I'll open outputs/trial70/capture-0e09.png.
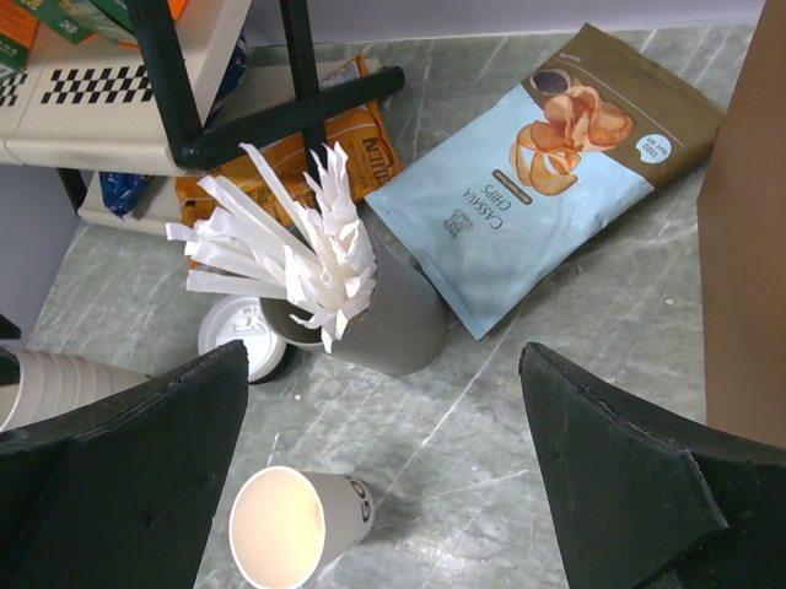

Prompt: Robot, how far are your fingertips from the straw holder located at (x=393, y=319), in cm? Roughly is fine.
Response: 22 cm

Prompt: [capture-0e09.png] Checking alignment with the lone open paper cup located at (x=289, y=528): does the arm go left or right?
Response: Left

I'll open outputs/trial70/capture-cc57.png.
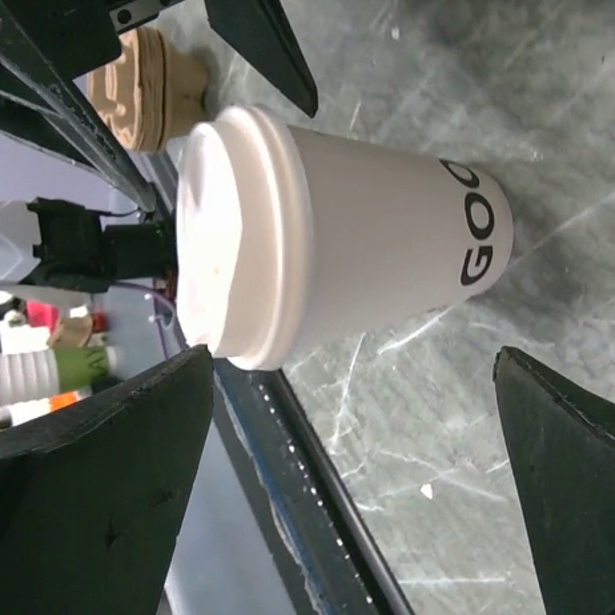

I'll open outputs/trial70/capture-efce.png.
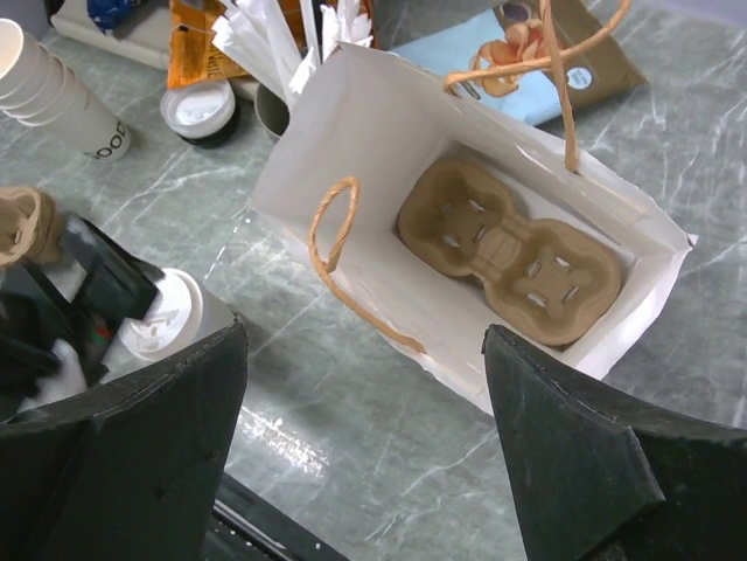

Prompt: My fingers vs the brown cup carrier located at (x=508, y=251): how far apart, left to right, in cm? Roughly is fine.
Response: 12 cm to the right

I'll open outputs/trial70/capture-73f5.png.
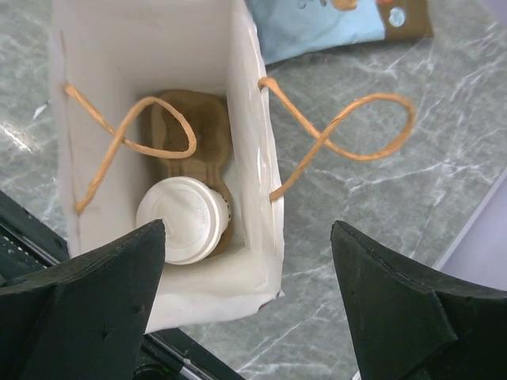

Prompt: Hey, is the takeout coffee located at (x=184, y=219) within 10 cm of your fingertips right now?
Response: No

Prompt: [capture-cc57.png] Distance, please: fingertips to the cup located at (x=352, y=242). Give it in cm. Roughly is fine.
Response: 4 cm

